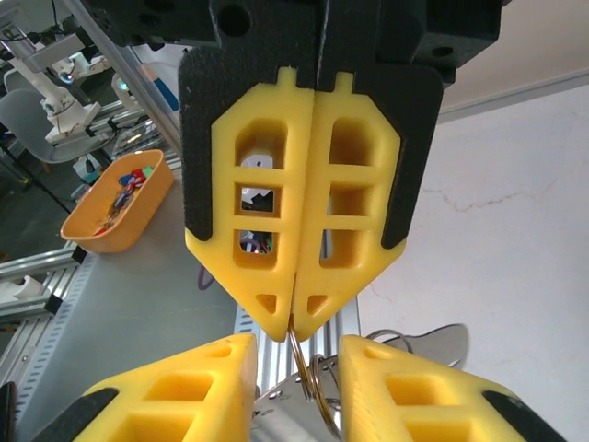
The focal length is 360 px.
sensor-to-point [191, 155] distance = 7 cm
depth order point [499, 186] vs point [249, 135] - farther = point [499, 186]
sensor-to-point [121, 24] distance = 9 cm
